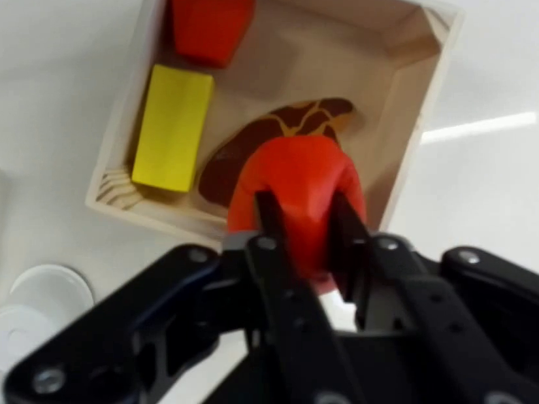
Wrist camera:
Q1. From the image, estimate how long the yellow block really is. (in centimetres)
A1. 5.8 cm

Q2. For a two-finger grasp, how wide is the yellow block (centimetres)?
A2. 2.9 cm

